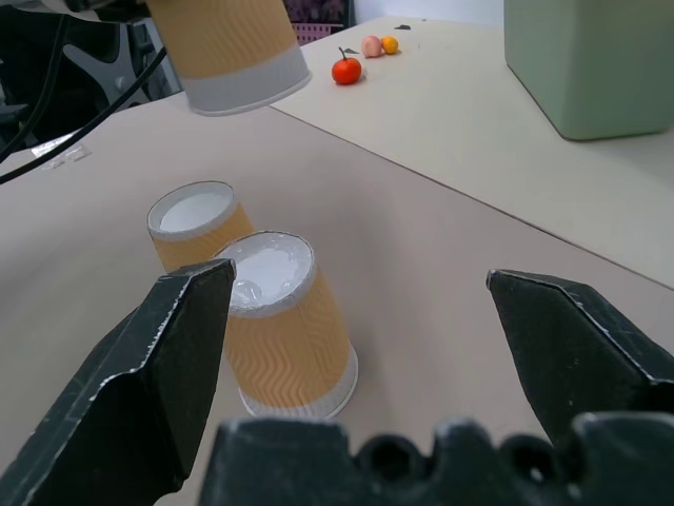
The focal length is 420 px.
distance from the surface at [341, 383] to the surface at [530, 308]:
15.4 centimeters.
lens-to-surface at [206, 54] distance:
20.4 centimeters.
the surface at [189, 296] depth:
7.2 centimeters.
the surface at [341, 383] z-depth:
22.2 centimeters.
